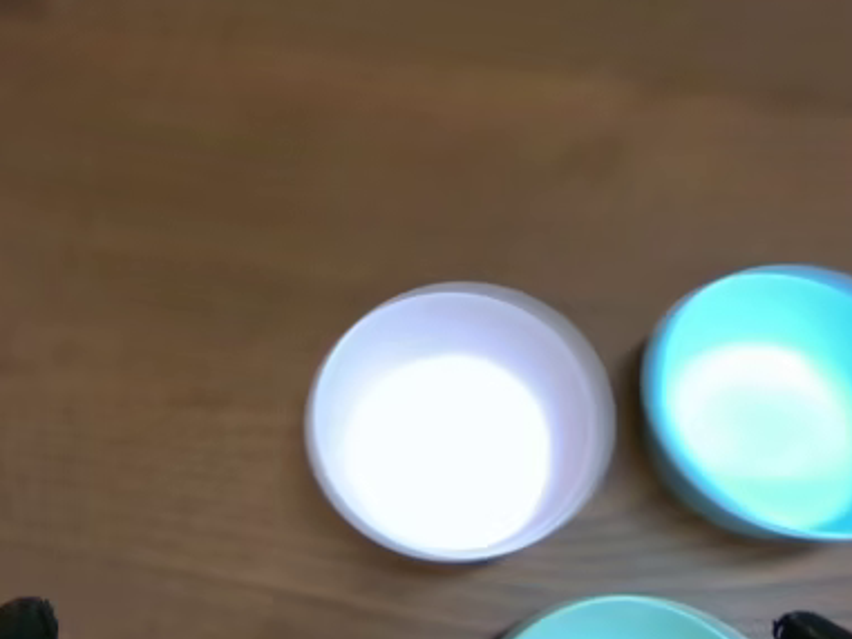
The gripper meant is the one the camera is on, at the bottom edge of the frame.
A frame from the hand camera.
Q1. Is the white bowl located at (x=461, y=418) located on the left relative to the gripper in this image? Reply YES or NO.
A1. NO.

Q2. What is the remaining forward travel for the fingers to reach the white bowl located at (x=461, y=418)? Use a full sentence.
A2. Depth-wise, along the approach, the white bowl located at (x=461, y=418) lies in front of the fingers by 23.5 centimeters.

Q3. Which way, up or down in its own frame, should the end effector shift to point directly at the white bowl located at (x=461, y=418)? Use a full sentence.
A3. To aim directly at the white bowl located at (x=461, y=418), the end effector must shift, in its own frame, down.

